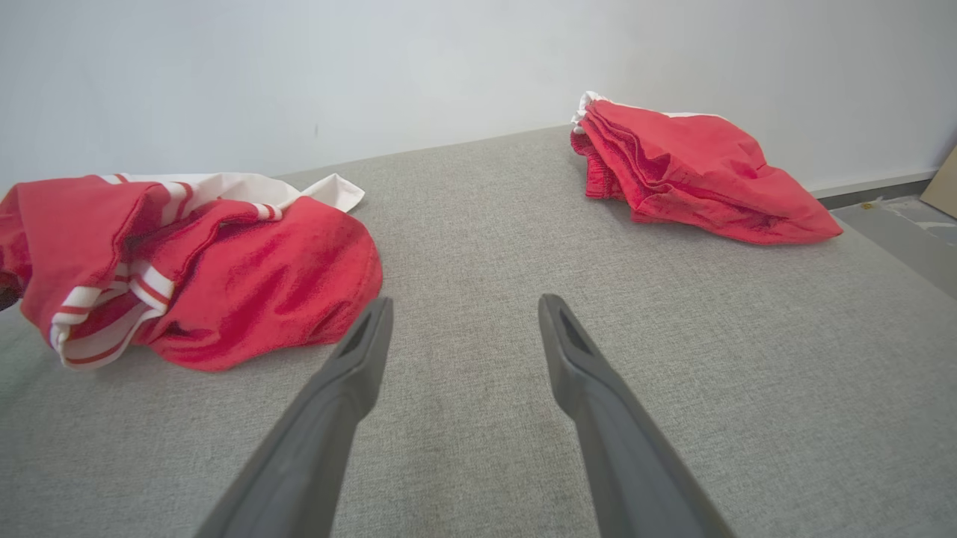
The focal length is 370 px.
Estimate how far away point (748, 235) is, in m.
0.235
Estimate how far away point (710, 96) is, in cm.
59.0
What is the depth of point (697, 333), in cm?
19.2
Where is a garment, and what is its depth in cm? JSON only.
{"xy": [223, 277], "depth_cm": 18.4}
